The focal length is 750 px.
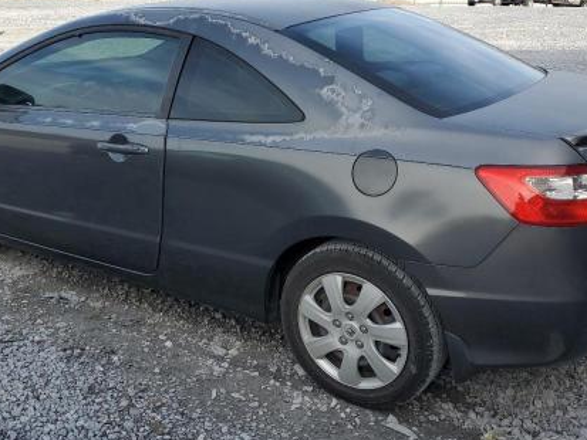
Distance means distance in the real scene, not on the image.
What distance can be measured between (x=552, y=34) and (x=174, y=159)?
1574 cm

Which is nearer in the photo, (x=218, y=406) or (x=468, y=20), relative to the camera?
(x=218, y=406)

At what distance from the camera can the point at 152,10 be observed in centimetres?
363

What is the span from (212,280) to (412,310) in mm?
988

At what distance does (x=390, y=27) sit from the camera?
3.66 meters

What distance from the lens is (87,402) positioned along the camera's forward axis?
3.17 meters

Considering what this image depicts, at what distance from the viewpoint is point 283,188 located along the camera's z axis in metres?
3.02

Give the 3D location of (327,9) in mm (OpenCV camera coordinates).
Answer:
(168, -1036, 3622)

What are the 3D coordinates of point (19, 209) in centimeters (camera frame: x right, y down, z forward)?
(-149, -6, 402)

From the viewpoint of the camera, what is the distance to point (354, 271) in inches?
115

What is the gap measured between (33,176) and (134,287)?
86 cm

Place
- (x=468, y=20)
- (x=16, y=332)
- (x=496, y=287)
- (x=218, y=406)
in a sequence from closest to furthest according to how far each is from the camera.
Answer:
(x=496, y=287)
(x=218, y=406)
(x=16, y=332)
(x=468, y=20)

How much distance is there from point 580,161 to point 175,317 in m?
2.21

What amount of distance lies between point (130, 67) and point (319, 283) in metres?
1.45

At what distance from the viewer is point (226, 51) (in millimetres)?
3254

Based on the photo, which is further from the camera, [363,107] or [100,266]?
[100,266]

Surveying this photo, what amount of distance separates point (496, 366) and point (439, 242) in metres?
0.53

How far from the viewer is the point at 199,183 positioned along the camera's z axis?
3259 millimetres

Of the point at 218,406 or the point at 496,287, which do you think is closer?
the point at 496,287

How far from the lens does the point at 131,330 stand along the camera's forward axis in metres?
3.79

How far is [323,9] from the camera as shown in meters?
3.62

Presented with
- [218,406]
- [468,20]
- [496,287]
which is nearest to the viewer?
[496,287]

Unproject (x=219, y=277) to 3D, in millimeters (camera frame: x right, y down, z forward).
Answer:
(-331, 257, 3348)
